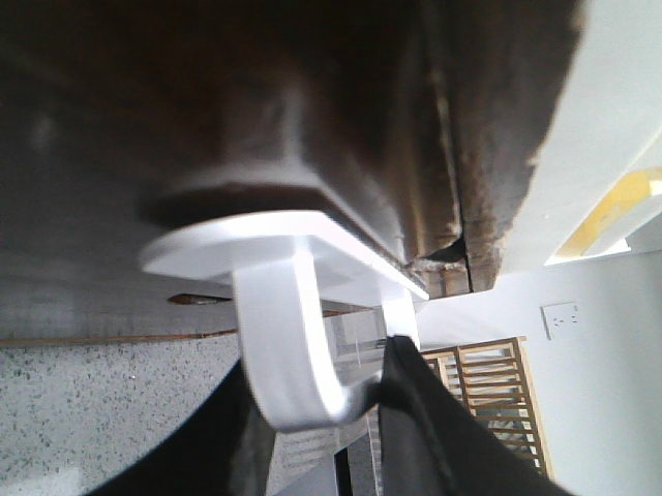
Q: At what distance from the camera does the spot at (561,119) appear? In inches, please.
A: 3.0
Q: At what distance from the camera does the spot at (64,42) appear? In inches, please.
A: 1.4
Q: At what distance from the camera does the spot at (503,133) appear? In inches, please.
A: 2.6
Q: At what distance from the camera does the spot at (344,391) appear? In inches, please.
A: 3.3
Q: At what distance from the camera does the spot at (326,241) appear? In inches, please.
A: 3.1
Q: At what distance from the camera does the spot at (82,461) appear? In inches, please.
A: 10.1
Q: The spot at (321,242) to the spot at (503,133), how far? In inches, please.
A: 1.2
